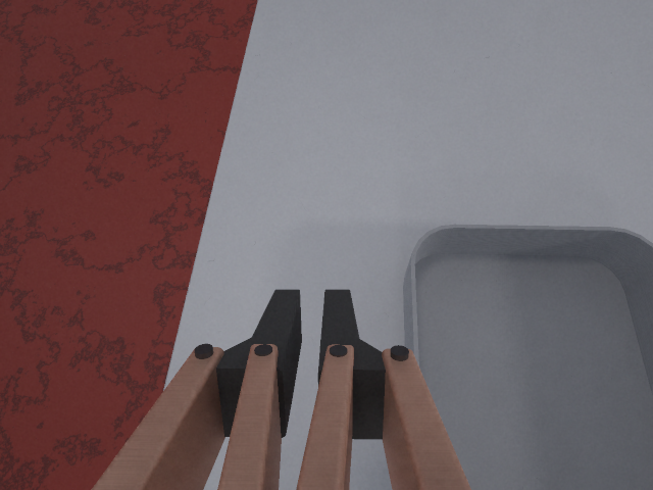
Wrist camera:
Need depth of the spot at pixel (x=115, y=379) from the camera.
1260 mm
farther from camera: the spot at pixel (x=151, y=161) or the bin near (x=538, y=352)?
The spot at pixel (x=151, y=161)
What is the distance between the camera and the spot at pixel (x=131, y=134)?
1679 mm
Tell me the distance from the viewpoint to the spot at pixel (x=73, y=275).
1421 mm
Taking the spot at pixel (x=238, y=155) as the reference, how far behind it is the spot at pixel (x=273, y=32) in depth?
90 mm
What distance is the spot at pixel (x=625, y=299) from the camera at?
389 mm
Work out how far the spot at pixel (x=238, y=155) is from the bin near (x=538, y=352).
392 mm
